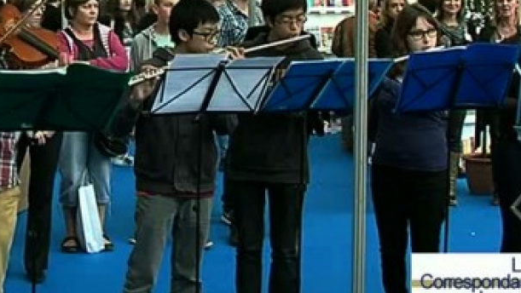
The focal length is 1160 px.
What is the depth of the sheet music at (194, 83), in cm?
407.4
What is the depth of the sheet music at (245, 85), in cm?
416.4
